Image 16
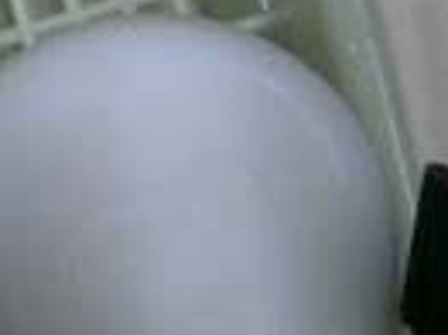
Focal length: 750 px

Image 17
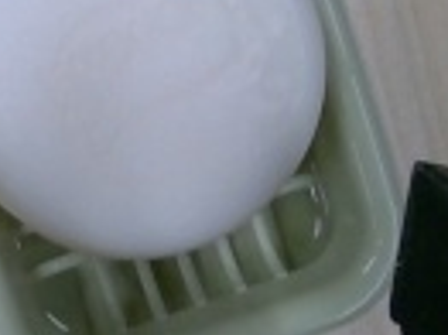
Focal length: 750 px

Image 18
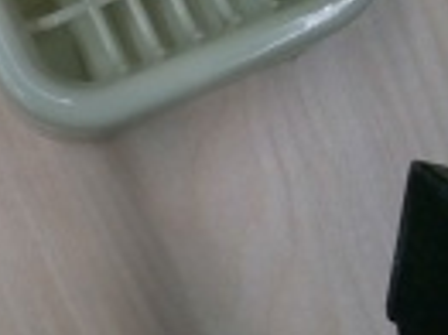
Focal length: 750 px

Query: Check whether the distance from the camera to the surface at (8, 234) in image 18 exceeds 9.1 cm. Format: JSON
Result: {"estimate": true}
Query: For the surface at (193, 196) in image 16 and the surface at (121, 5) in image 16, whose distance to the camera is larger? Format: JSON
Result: {"estimate": "surface at (121, 5) in image 16"}
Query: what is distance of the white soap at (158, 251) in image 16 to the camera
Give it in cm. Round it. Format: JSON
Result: {"estimate_cm": 9}
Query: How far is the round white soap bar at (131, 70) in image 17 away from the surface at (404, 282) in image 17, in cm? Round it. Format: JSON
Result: {"estimate_cm": 5}
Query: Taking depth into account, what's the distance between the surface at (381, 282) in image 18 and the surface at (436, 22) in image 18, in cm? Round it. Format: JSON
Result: {"estimate_cm": 6}
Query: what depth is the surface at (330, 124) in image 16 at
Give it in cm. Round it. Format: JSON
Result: {"estimate_cm": 8}
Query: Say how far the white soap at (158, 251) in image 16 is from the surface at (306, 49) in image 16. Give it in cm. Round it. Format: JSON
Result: {"estimate_cm": 5}
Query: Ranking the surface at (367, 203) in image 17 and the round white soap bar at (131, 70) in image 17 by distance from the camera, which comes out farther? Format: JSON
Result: {"estimate": "surface at (367, 203) in image 17"}
